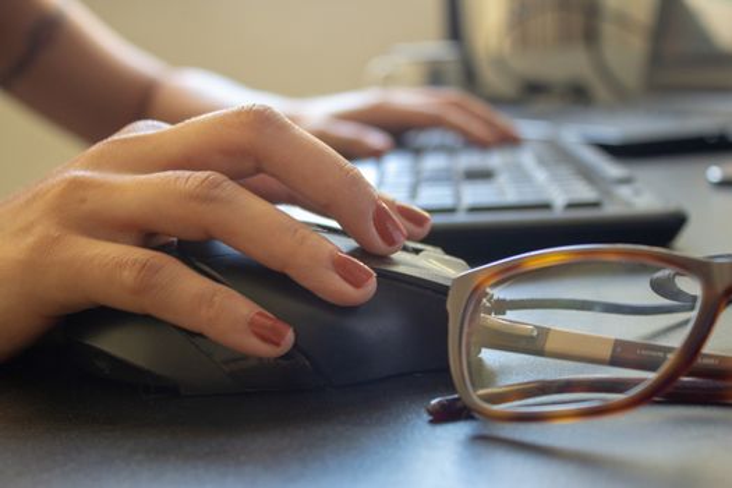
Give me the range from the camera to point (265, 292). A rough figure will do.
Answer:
approx. 32 cm
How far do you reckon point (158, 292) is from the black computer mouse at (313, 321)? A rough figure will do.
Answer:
approx. 4 cm
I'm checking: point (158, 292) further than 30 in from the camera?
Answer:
no
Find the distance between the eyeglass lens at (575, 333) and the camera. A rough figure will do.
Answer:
approx. 32 cm
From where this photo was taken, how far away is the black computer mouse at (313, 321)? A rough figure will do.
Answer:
approx. 32 cm
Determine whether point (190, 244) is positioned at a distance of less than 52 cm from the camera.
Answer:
yes
